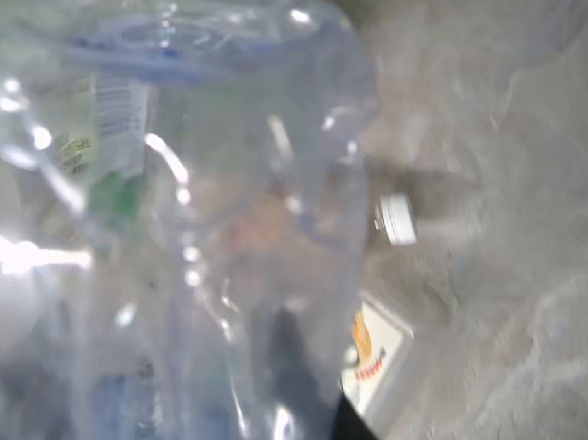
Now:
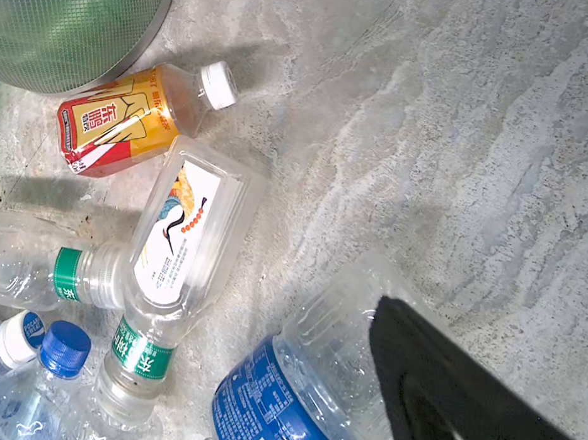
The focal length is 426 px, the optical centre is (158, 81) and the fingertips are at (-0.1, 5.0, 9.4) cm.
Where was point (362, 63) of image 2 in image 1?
[577, 228]
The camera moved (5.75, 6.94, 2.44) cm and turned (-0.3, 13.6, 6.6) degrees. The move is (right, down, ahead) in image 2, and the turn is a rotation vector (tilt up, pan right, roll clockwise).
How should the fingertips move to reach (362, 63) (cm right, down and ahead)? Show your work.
In image 1: (577, 228)
Lens distortion: small, but non-square pixels can throw off triangulation
Depth by eye ≈ 29.5 cm
Right of the camera = (x - centre x) × depth / focal length = (362 - 158) × 29.5 / 426 = 14.1 cm
Down from the camera = (y - centre y) × depth / focal length = (63 - 81) × 29.5 / 426 = -1.2 cm
From the fingertips = (right, down, depth) - fingertips = (14.1, -1.2, 29.5) - (-0.1, 5.0, 9.4) = (14.2, -6.2, 20.1) cm
Would the fingertips close on that exact spot? no
